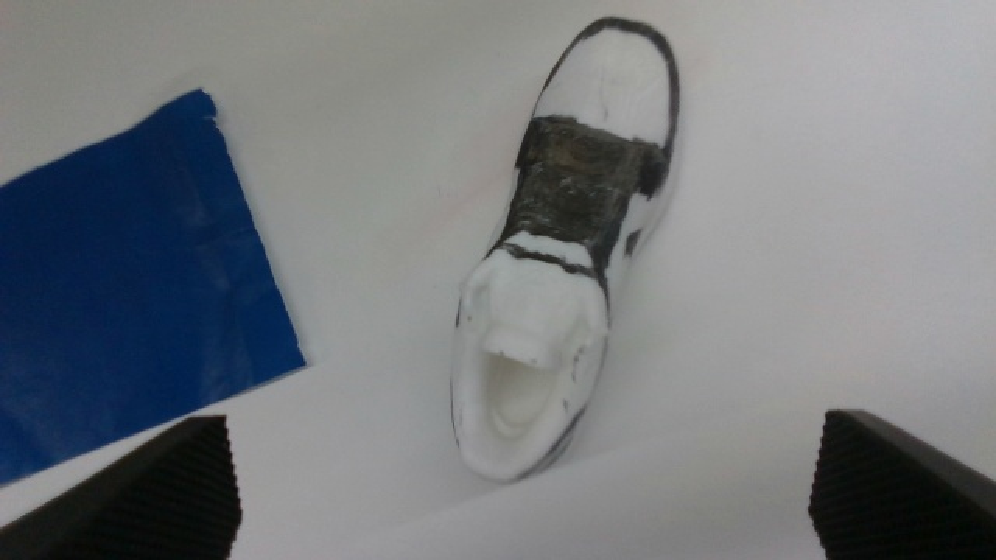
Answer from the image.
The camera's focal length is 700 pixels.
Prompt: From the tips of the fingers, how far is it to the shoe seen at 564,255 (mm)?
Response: around 102 mm

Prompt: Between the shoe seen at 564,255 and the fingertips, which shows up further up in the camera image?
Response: the shoe seen at 564,255

